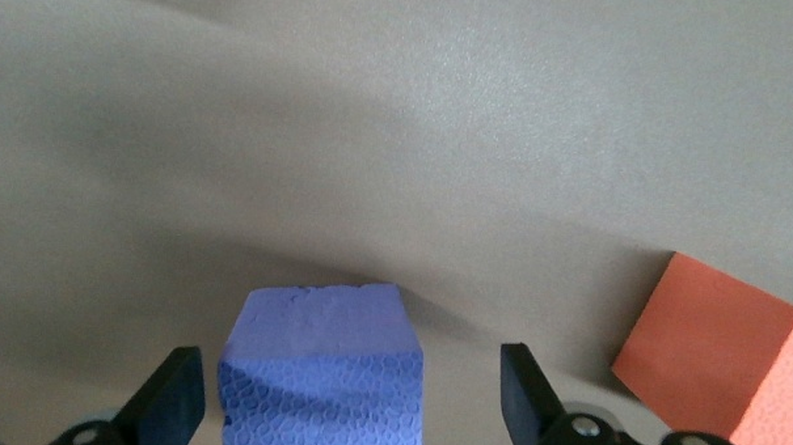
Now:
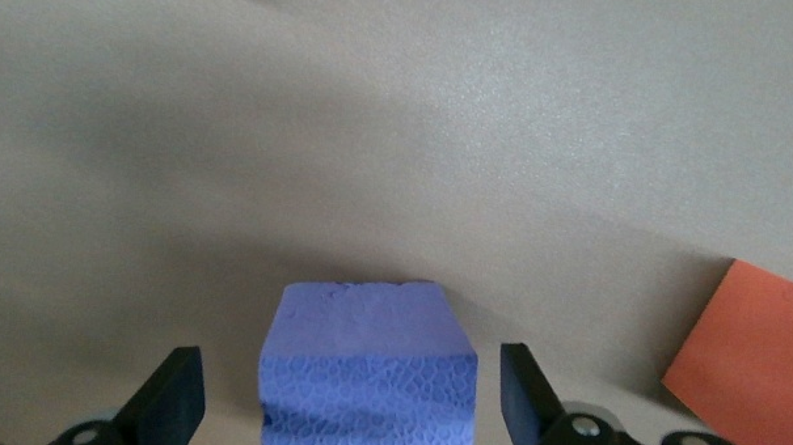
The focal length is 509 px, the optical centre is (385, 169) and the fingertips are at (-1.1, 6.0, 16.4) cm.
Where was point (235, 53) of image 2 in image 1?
[193, 71]
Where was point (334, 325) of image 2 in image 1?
[292, 327]
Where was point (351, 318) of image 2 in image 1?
[309, 321]
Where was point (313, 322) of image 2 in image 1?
[272, 326]
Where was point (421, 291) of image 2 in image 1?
[378, 292]
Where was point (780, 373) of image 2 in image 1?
[714, 357]
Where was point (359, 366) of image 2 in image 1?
[312, 366]
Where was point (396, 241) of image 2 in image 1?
[355, 245]
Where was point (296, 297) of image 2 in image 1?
[259, 302]
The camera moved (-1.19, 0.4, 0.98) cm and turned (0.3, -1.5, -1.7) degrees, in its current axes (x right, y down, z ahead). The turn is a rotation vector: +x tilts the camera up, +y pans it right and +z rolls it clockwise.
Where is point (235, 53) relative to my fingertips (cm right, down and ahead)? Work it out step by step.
Same point in image 1: (193, 71)
Lens distortion: small
Without the rotation = (193, 71) rotated by (-0.3, 1.5, 1.7) degrees = (211, 69)
Shift in x = 211 − 235 = -24 px
Pixels from centre = 211 − 385 = -174 px
Depth = (focal length × move right − pixels from centre × move ahead) ÷ shift = (509 × (-1.19) − (-174) × 0.98) ÷ (-24) = (-605.71 − (-170.52)) ÷ (-24) = -435.19 ÷ (-24) = 18.1 cm
Right of the camera = (x − centre x) × depth ÷ focal length = (235 − 385) × 18.1 ÷ 509 = -5.3 cm
Down from the camera = (y − centre y) × depth ÷ focal length = (53 − 169) × 18.1 ÷ 509 = -4.1 cm
From the fingertips = (right, down, depth) − fingertips = (-5.3, -4.1, 18.1) − (-1.1, 6.0, 16.4) = (-4.2, -10.1, 1.7) cm
If I closed now, would that point be between the fingertips? no
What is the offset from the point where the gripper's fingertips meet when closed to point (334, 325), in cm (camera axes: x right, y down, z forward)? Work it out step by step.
Same point in image 1: (292, 327)
Lens distortion: small
Without the rotation = (292, 327) rotated by (-0.3, 1.5, 1.7) degrees = (301, 327)
Shift in x = 301 − 334 = -33 px
Pixels from centre = 301 − 385 = -84 px
Depth = (focal length × move right − pixels from centre × move ahead) ÷ shift = (509 × (-1.19) − (-84) × 0.98) ÷ (-33) = (-605.71 − (-82.32)) ÷ (-33) = -523.39 ÷ (-33) = 15.9 cm
Right of the camera = (x − centre x) × depth ÷ focal length = (334 − 385) × 15.9 ÷ 509 = -1.6 cm
Down from the camera = (y − centre y) × depth ÷ focal length = (325 − 169) × 15.9 ÷ 509 = 4.9 cm
From the fingertips = (right, down, depth) − fingertips = (-1.6, 4.9, 15.9) − (-1.1, 6.0, 16.4) = (-0.5, -1.1, -0.5) cm
If I closed now, would that point be between the fingertips? maybe
